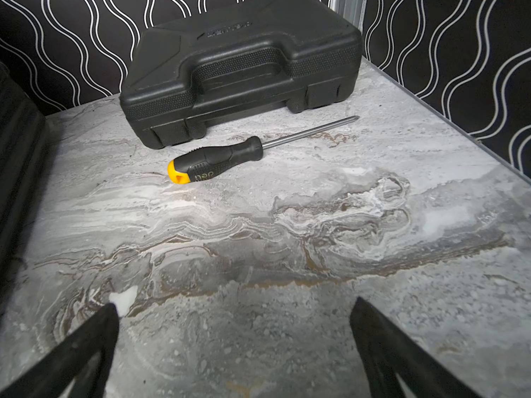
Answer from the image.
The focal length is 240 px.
The forward distance from the fingertips along the gripper's axis to the flat black tool case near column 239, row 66 is 21.0 centimeters.
The side offset from the fingertips to the yellow-capped screwdriver works out to 2.6 centimeters left.
Judging by the wrist camera, the tool tip reaches alignment with the flat black tool case by moving up.
The TCP must translate sideways to align with the flat black tool case, by 0.4 centimeters left.
In the gripper's forward direction, the gap from the tips to the yellow-capped screwdriver measures 13.7 centimeters.
